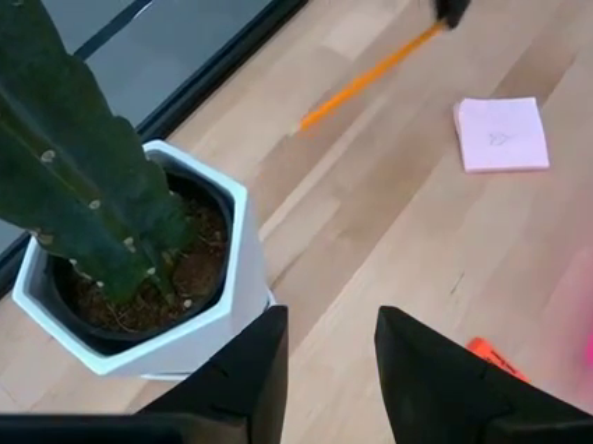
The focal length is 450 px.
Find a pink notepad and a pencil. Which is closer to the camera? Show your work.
Pink notepad: pixel (498, 123), depth ~ 43.1 cm
Pencil: pixel (402, 53), depth ~ 48.8 cm
Comparison: 43.1 < 48.8
Closer to the camera: pink notepad
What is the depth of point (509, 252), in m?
0.39
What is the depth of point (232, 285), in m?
0.24
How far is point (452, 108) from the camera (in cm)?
45.5
